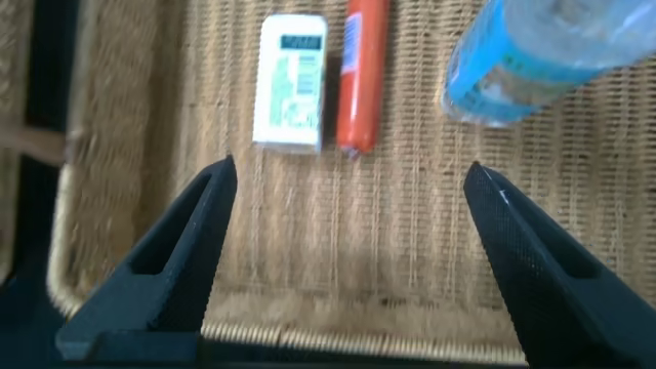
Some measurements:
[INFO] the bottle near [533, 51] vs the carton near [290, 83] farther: The carton
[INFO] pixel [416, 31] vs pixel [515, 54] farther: Pixel [416, 31]
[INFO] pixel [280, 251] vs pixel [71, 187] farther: Pixel [280, 251]
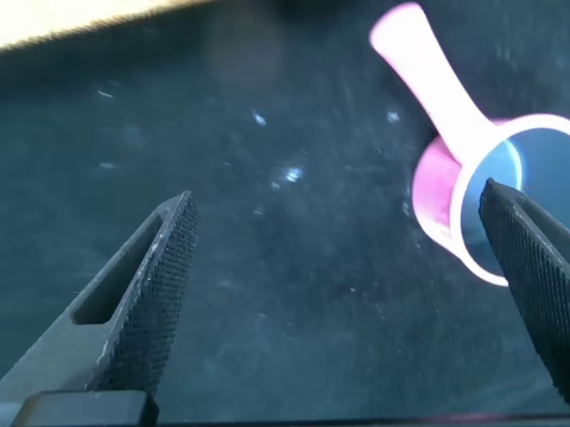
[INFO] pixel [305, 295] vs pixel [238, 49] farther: Pixel [305, 295]
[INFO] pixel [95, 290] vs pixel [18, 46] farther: Pixel [18, 46]
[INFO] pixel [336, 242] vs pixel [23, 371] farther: Pixel [336, 242]
